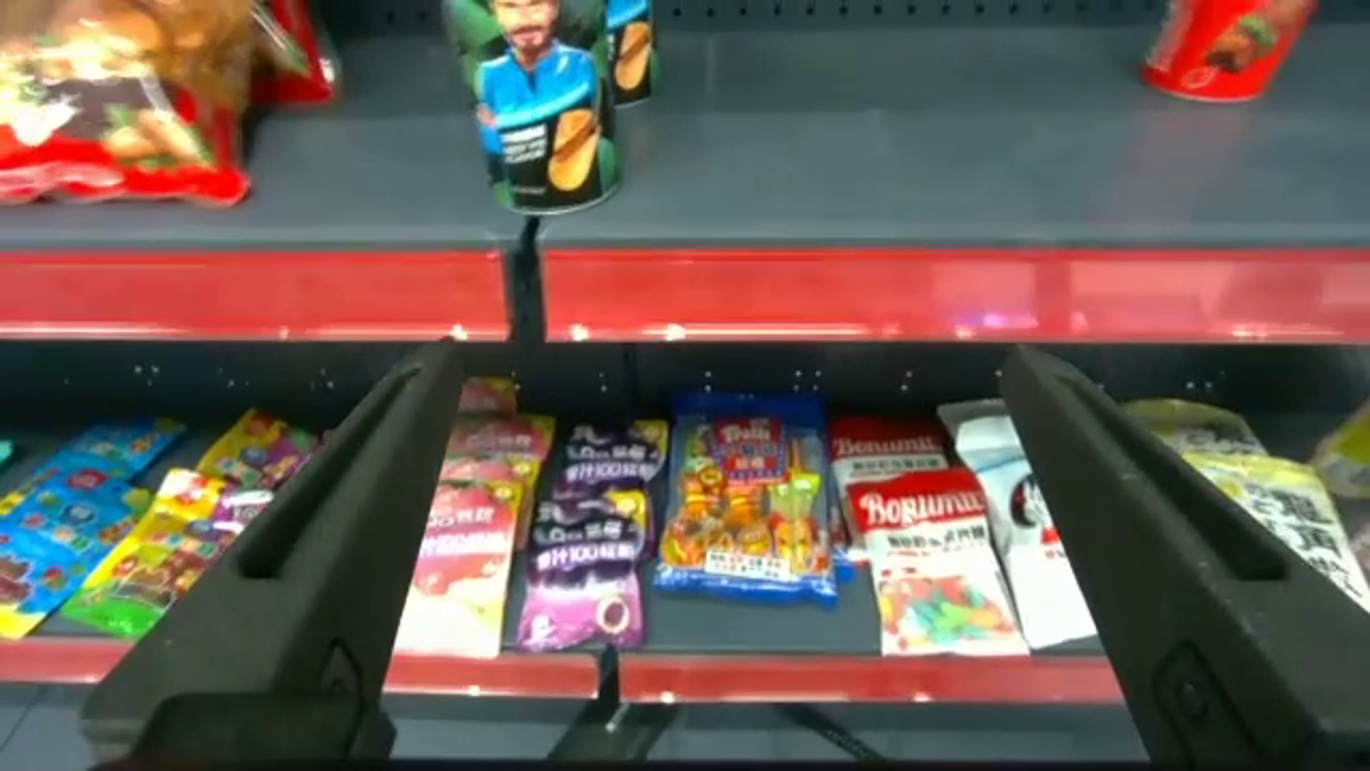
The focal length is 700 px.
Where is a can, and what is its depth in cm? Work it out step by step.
Pixel: (529, 41)
Endpoints: (476, 109), (611, 97)
Apparent span = sqrt((611 - 476)^2 + (109 - 97)^2) = 136 px
Actual span: about 5.9 cm
Distance = focal length * actual span / apparent span = 700 * 5.9 / 136 = 30.4 cm
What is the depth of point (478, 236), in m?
0.32
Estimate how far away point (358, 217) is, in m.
0.34
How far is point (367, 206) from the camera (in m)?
0.34
